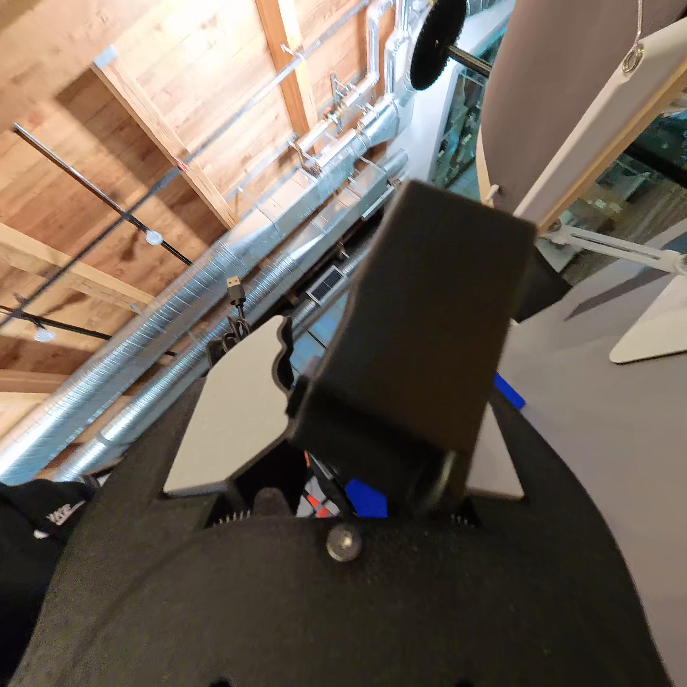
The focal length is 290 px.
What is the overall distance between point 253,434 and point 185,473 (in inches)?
0.64

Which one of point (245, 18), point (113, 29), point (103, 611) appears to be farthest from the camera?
point (245, 18)

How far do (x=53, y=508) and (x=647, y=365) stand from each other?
2.151 ft

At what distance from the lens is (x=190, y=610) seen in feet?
0.136

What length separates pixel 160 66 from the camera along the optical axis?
2.001 metres

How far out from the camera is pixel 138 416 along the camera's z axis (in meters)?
3.471

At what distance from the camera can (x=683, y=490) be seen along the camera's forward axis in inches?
6.18

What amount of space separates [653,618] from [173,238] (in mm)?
3637

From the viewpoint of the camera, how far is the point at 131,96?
177.3cm

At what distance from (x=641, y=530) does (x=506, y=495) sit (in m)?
0.178

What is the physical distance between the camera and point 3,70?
1.217 m

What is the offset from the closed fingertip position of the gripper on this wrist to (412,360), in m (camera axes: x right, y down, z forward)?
(0.012, 0.013, -0.091)

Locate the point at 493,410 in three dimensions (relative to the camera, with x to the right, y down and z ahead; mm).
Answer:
(42, 19, 81)

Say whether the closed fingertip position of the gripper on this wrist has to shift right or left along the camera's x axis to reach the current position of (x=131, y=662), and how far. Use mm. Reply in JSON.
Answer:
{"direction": "left", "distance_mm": 28}

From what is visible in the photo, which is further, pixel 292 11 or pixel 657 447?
pixel 292 11

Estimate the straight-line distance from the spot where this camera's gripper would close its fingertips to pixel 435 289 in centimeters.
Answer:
9.1

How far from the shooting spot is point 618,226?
4.419 meters

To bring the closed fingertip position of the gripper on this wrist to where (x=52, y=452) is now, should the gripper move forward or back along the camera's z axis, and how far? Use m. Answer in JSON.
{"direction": "forward", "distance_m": 2.795}

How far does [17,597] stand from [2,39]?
6.656 ft

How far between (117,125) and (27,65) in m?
0.906

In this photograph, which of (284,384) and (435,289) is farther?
(284,384)

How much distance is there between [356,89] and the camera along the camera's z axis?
2862 mm

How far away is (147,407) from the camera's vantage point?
347.9 cm

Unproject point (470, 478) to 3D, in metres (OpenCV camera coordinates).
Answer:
(0.028, 0.030, 0.063)

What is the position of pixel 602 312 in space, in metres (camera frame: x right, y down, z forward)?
(0.401, -0.048, 0.447)

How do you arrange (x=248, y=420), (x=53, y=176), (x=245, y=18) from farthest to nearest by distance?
(x=245, y=18) → (x=53, y=176) → (x=248, y=420)

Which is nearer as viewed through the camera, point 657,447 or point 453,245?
point 453,245
